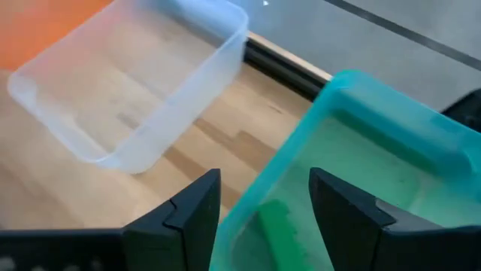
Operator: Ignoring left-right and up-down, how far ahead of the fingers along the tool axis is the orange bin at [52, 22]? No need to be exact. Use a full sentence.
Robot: The approach depth from the fingertips to the orange bin at [52, 22] is about 21 cm.
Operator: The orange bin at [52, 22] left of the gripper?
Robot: yes
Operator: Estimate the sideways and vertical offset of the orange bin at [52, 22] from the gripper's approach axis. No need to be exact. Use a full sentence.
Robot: To line the gripper up with the orange bin at [52, 22] in its own frame, it should move 23 cm left and 8 cm up.
